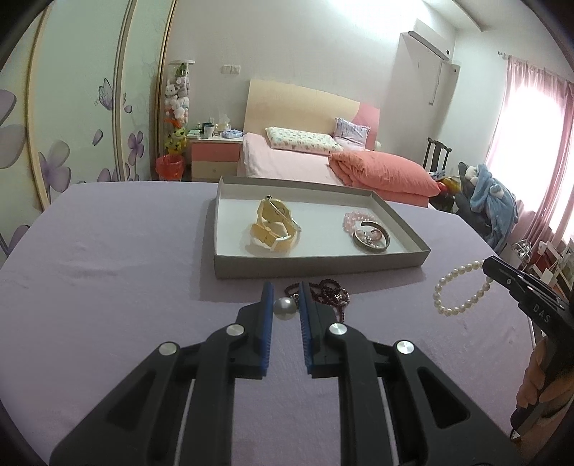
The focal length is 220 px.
> closer to camera: point (203, 88) or point (381, 352)?
point (381, 352)
> What is the depth value of point (173, 61) (cm)? Digits only.
134
> Point (196, 64) to point (173, 61), how far (cm)? Digits only.
23
> What's the depth to point (378, 331) (cm)? Digits only.
21
> How far does the camera sit from point (283, 95) (cm)? Digits only.
183
> Depth reading at point (236, 79) (cm)? Digits only.
168
